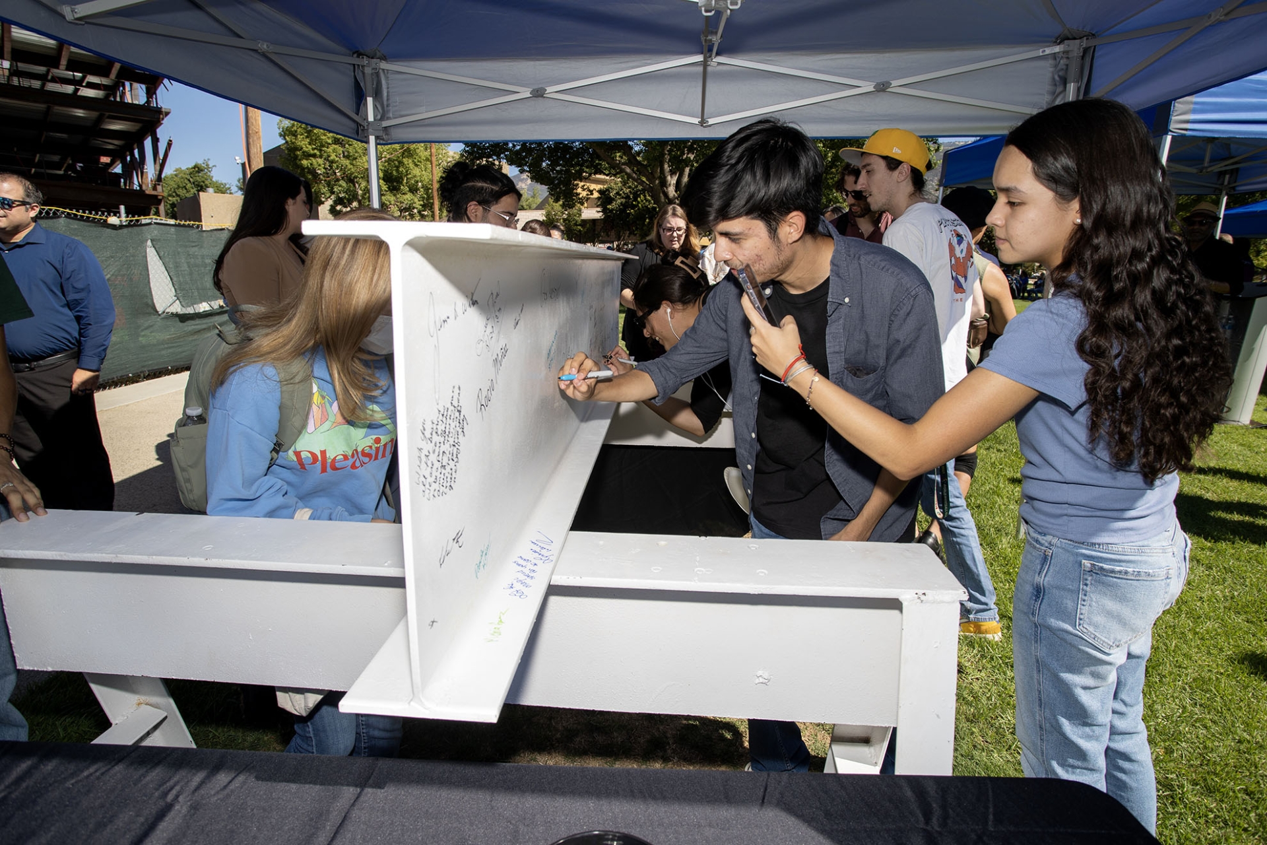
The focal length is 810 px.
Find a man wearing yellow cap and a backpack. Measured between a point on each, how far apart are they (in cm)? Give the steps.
Man wearing yellow cap: pixel (950, 300), depth ≈ 272.7 cm
Backpack: pixel (203, 399), depth ≈ 180.7 cm
Difference across the image ≈ 206.3 cm
Depth difference = 272.7 - 180.7 = 92.0 cm
Distance = √(difference across the image² + depth difference²) = √(206.3² + 92.0²) = 225.9 cm
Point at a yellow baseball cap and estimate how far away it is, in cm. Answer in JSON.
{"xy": [892, 148], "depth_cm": 298.2}
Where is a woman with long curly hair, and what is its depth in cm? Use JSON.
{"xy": [1078, 430], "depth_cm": 142.5}
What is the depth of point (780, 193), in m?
1.75
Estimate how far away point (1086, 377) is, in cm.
138.0
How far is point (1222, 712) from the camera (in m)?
2.52
